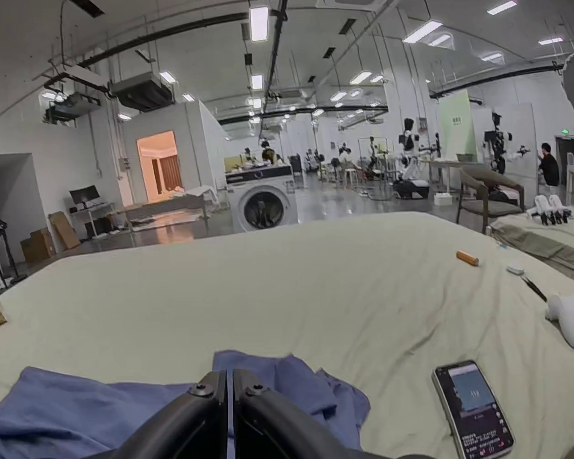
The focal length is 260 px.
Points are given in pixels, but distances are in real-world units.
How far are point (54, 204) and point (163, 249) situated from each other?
5.440 m

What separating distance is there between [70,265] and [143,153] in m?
6.914

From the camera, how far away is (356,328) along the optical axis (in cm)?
42.1

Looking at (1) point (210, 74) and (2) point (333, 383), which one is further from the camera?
(1) point (210, 74)

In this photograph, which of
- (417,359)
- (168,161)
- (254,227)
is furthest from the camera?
(168,161)

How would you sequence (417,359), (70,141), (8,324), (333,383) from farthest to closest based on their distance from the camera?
(70,141), (8,324), (417,359), (333,383)

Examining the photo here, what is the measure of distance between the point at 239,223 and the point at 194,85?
27.117 ft

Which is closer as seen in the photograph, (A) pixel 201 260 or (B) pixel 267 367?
(B) pixel 267 367

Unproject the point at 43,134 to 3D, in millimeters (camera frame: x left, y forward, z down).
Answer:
(5181, 3786, -2376)

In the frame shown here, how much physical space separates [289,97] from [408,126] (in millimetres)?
4971

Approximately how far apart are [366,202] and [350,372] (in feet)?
16.028

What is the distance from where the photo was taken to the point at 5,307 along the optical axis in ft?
1.685

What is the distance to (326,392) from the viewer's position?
262 millimetres

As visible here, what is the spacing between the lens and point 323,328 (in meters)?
0.431

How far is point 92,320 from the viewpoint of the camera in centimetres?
47.5

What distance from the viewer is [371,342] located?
1.244ft

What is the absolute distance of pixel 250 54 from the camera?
7.733 m

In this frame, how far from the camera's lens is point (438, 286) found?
0.513 meters

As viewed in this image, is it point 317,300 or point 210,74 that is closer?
point 317,300

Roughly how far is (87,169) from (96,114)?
153.5 centimetres

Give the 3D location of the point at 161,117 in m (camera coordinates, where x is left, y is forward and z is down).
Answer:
(3.302, 6.254, -3.221)

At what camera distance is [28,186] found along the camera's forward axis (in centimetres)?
356.0

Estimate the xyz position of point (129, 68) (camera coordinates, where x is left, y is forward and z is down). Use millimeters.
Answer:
(4457, 6037, -5149)
